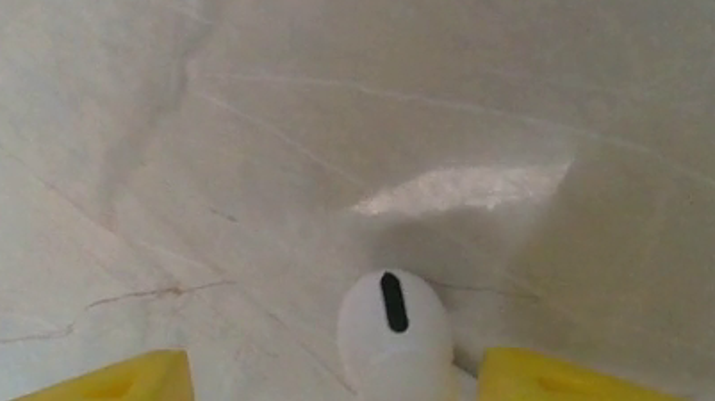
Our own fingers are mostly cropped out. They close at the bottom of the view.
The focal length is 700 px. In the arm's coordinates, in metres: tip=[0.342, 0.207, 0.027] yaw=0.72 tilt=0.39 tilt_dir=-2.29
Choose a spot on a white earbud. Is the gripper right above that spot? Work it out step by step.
White earbud: pixel (396, 346)
Going straight down, the gripper lands at: (340, 370)
Offset right in the picture ≈ 0.007 m
Offset up in the picture ≈ 0.007 m
Picture right, in the arm's axes = (cos(yaw), sin(yaw)) = (cos(0.72), sin(0.72)) = (0.752, 0.659)
Picture up, in the arm's axes = (-sin(yaw), cos(yaw)) = (-0.659, 0.752)
Move = offset right × picture right + offset up × picture up = 0.007 × (0.752, 0.659) + 0.007 × (-0.659, 0.752) = (0.001, 0.010) m
New position = tip + move = (0.342, 0.207) + (0.001, 0.010) = (0.343, 0.217) m
Length of the move = √(0.001² + 0.010²) = 0.010 m
Lined up (within 0.02 m)? 0.010 < 0.02, so yes
